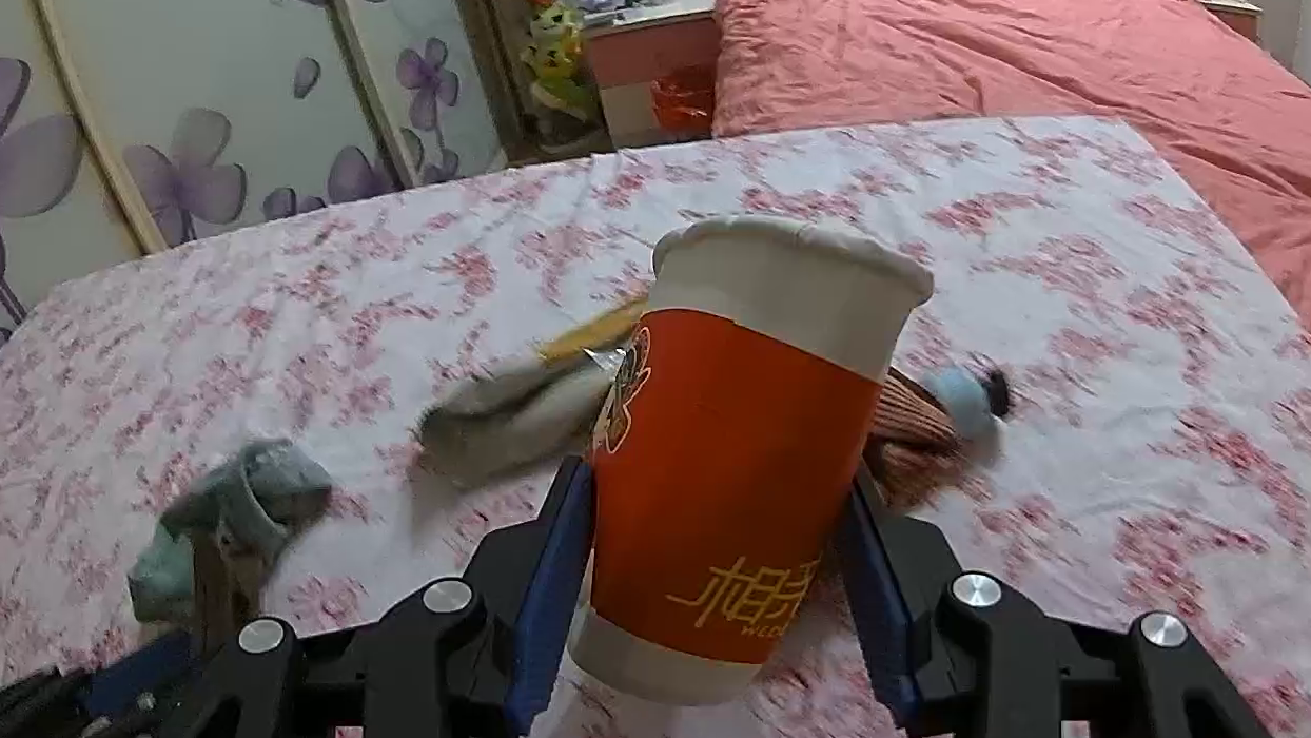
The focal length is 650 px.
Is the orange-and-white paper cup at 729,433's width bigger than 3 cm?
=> yes
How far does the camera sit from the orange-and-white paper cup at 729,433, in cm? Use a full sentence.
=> The orange-and-white paper cup at 729,433 sits 9.5 cm from the camera.
